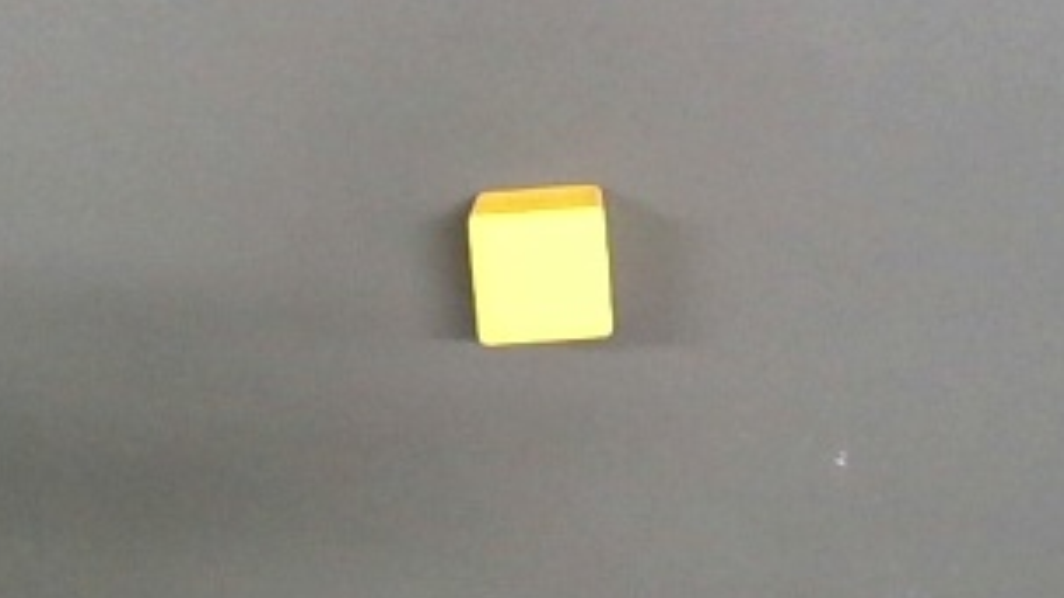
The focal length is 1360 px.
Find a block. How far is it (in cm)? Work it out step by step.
Pixel: (540, 236)
Edges: (475, 271), (608, 260)
Size in the image = sqrt((608 - 475)^2 + (271 - 260)^2) = 133 px
Actual size ≈ 4.8 cm
Depth = focal length * actual size / size in the image = 1360 * 4.8 / 133 = 49.1 cm
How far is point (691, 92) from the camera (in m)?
0.535
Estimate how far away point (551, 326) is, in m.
0.497
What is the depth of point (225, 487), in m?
0.569
